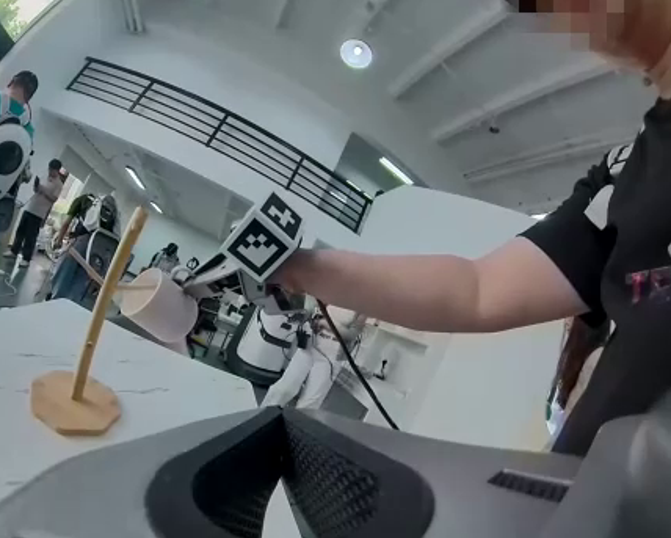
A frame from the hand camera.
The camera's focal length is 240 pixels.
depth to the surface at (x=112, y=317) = 31 inches.
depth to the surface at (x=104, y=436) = 7 inches.
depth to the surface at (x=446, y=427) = 65 inches.
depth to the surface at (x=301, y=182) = 154 inches.
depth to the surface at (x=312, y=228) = 157 inches.
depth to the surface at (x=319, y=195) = 160 inches.
